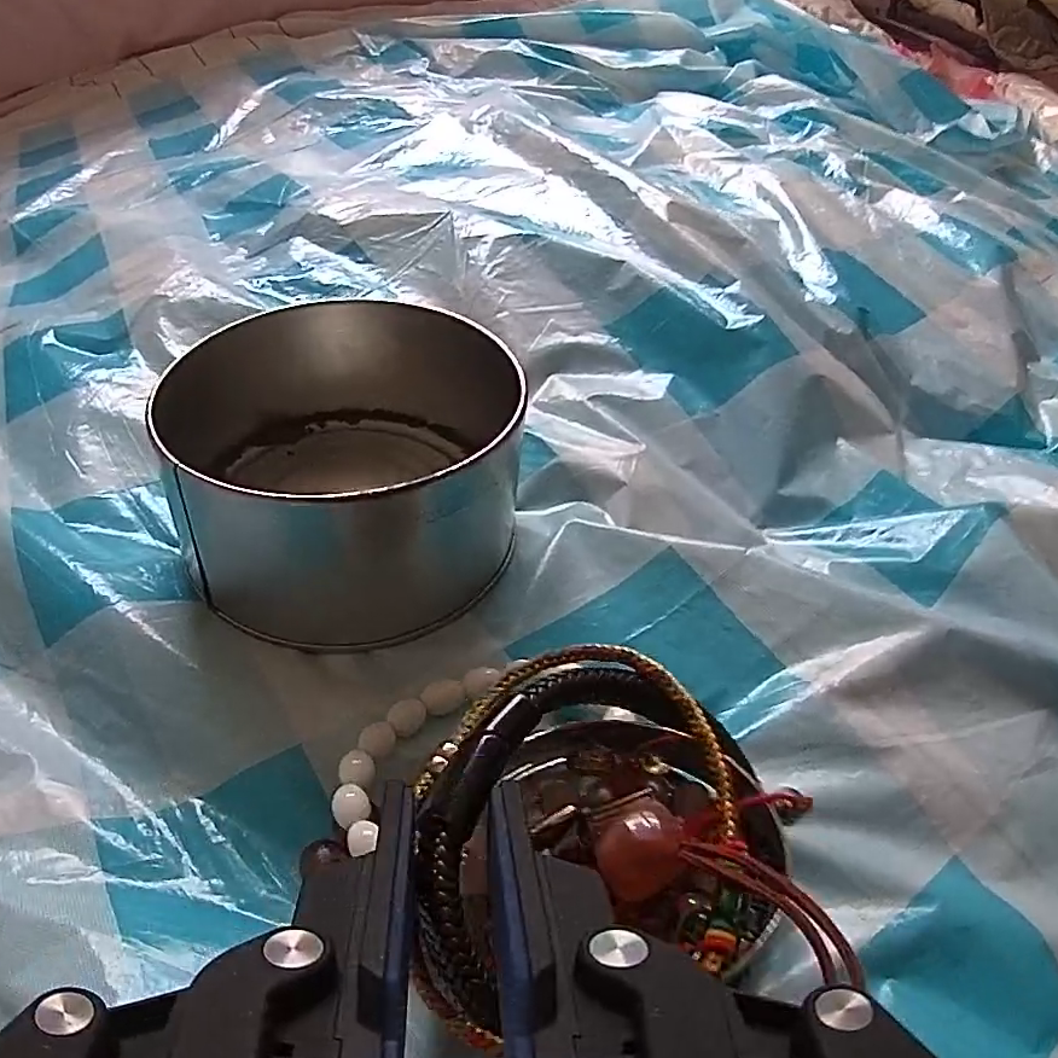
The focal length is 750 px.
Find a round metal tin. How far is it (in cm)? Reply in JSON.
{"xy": [341, 509], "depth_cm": 15.4}
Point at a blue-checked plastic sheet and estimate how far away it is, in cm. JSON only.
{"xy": [809, 436], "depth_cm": 22.7}
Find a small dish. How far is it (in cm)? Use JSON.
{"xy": [766, 935], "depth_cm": 11.8}
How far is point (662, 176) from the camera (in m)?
0.334
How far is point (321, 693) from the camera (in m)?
0.180
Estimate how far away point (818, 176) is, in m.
0.328
